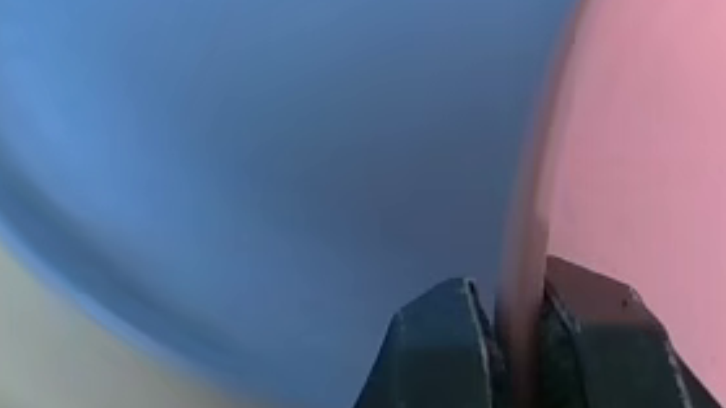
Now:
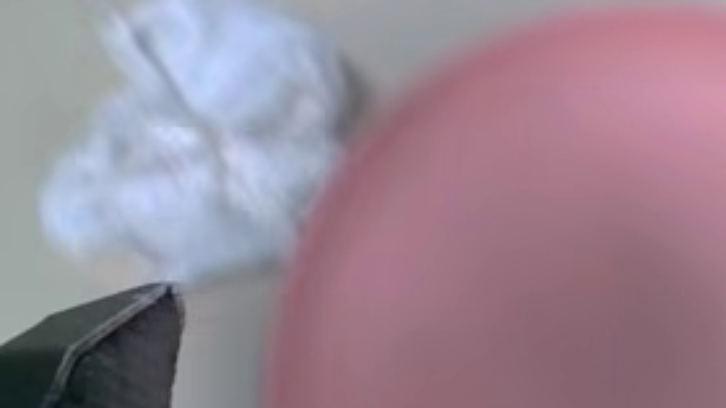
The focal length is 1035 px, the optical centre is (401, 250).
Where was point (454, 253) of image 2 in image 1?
out of view
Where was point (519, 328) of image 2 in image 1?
out of view
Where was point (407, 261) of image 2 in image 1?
out of view
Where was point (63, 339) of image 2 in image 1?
on the gripper
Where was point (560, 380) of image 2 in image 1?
out of view
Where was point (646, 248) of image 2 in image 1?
out of view
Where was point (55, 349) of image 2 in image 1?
on the gripper
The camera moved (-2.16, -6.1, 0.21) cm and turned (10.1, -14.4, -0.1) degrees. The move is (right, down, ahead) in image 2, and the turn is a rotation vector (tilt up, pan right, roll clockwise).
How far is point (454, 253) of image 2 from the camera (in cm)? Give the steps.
Match in image 1: out of view, so can't triangulate
Depth ≈ 21.5 cm
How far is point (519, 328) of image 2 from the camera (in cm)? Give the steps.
Match in image 1: out of view, so can't triangulate
Depth ≈ 21.4 cm
